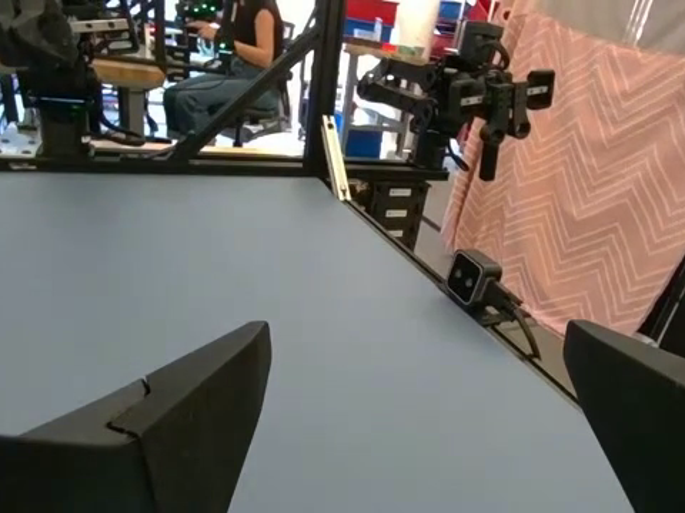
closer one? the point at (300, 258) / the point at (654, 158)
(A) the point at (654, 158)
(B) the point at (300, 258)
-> B
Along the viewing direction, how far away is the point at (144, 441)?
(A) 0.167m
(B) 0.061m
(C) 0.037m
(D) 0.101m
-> B
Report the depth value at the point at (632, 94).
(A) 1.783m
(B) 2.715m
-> A
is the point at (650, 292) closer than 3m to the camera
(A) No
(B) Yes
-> B
